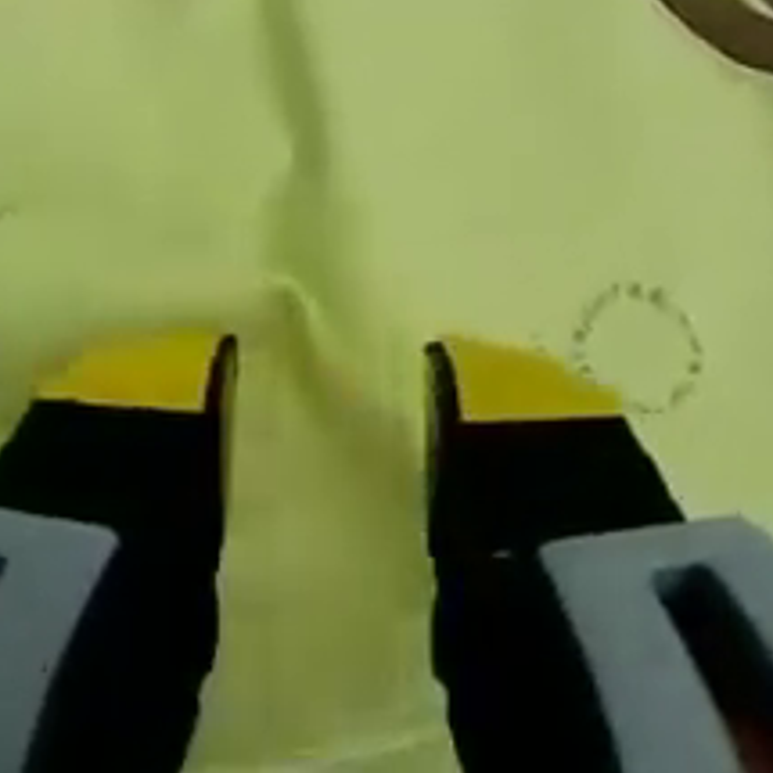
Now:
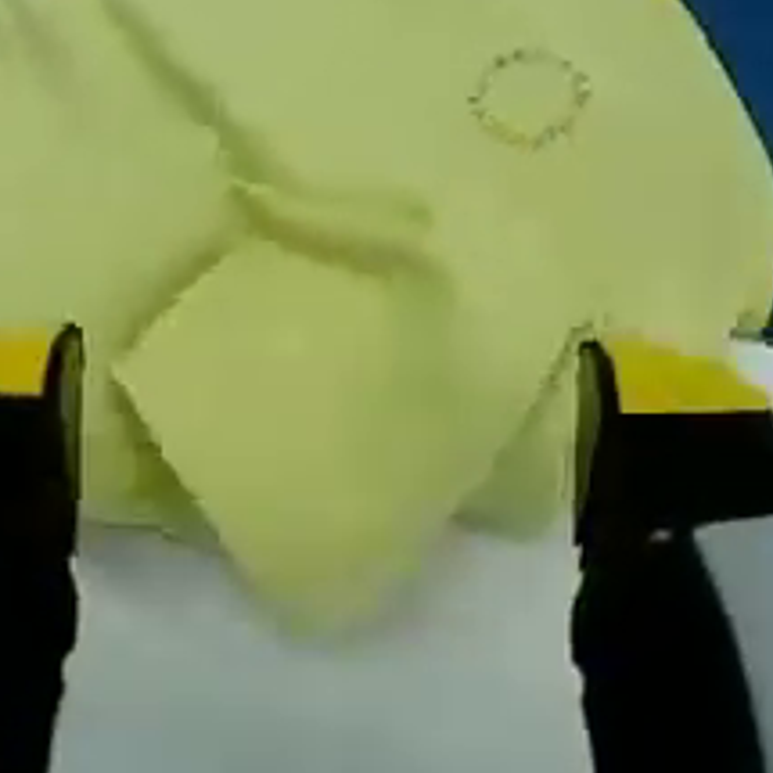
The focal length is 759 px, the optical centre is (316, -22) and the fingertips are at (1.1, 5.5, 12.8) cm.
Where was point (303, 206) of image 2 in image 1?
[347, 354]
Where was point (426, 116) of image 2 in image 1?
[522, 306]
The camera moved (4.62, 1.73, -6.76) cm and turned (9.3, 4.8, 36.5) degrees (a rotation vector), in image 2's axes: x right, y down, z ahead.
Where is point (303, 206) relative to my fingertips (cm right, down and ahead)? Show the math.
Match in image 1: (347, 354)
Lens distortion: noticeable, but triangulation still works here
Without the rotation = (347, 354) rotated by (-9.3, -4.8, -36.5) degrees = (562, 424)
Shift in x = 562 - 303 = 259 px
Pixels from centre = 562 - 316 = 246 px
Depth = (focal length * move right - pixels from centre * move ahead) / shift = (759 * 4.62 - 246 * (-6.76)) / 259 = (3506.58 - (-1662.96)) / 259 = 5169.54 / 259 = 20.0 cm
Right of the camera ≈ -0.3 cm
Down from the camera ≈ 6.2 cm
From the fingertips = (right, down, depth) - fingertips = (-0.3, 6.2, 20.0) - (1.1, 5.5, 12.8) = (-1.4, 0.7, 7.2) cm
Between the fingers? no
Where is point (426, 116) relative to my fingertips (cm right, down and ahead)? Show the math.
Match in image 1: (522, 306)
Lens distortion: too large to triangulate
Depth by eye ≈ 21.7 cm
Right of the camera = (x - centre x) * depth / focal length = (426 - 316) * 21.7 / 759 = 3.1 cm
Down from the camera = (y - centre y) * depth / focal length = (116 - (-22)) * 21.7 / 759 = 3.9 cm
From the fingertips = (right, down, depth) - fingertips = (3.1, 3.9, 21.7) - (1.1, 5.5, 12.8) = (2.0, -1.6, 8.9) cm
Between the fingers? no
